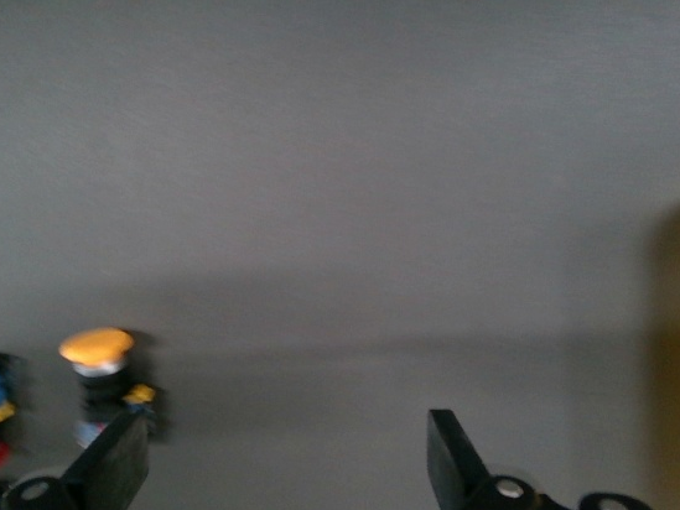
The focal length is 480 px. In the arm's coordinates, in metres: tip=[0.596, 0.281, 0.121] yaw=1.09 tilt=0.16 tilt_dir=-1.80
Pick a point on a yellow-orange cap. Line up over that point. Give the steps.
Yellow-orange cap: at (95, 348)
Spot straight below the gripper: (324, 320)
Offset right in the picture ≈ -0.141 m
Offset up in the picture ≈ -0.017 m
Picture right, in the arm's axes = (cos(yaw), sin(yaw)) = (cos(1.09), sin(1.09)) = (0.462, 0.887)
Picture up, in the arm's axes = (-sin(yaw), cos(yaw)) = (-0.887, 0.462)
Move = offset right × picture right + offset up × picture up = -0.141 × (0.462, 0.887) + (-0.017) × (-0.887, 0.462) = (-0.050, -0.133) m
Goal = tip + move = (0.596, 0.281) + (-0.050, -0.133) = (0.546, 0.148) m
Distance to move = √((-0.050)² + (-0.133)²) = 0.142 m
Lined up before moving (within 0.02 m)? 0.142 ≥ 0.02, so no
